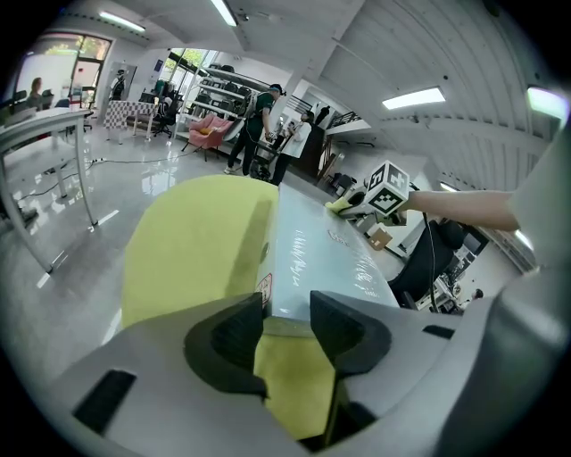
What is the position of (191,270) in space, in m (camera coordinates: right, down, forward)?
(-0.108, 0.049, 0.133)

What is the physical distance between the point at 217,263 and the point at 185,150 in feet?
10.562

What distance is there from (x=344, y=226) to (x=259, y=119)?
83.19 inches

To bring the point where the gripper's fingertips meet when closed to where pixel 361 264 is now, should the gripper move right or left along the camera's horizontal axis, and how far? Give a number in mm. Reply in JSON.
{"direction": "right", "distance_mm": 103}

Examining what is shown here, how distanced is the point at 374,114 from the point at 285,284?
437.0 centimetres

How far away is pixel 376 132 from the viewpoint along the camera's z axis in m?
2.916

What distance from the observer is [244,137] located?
1839mm

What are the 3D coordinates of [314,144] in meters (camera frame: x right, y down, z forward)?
(1.400, -4.038, 5.793)

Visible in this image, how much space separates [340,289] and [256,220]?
7.77 inches

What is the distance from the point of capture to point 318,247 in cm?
15.6

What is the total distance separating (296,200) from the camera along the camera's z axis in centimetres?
30.9

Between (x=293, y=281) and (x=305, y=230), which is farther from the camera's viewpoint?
(x=305, y=230)

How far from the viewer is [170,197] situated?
0.189 m

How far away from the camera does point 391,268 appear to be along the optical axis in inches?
107.48

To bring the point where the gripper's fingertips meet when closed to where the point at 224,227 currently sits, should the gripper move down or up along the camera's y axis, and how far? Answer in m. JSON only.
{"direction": "up", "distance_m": 0.055}

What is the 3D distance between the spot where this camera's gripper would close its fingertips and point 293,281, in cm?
0.7

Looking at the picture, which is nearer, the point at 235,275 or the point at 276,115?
the point at 235,275

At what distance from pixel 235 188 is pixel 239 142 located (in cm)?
216.2

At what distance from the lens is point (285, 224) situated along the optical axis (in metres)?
0.179

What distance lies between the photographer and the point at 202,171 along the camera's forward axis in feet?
6.054

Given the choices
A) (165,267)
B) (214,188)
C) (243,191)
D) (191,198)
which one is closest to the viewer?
(165,267)

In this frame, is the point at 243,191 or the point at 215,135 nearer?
the point at 243,191

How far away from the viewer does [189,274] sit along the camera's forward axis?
0.129m

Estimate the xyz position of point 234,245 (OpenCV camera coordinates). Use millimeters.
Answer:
(-77, 26, 194)

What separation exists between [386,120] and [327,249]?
421.9 cm

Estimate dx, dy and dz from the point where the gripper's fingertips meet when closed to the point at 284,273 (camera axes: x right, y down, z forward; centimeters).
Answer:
(-0.9, -1.4, 0.4)

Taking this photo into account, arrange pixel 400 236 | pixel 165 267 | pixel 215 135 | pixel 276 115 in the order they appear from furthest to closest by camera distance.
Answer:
pixel 400 236 > pixel 276 115 > pixel 215 135 > pixel 165 267
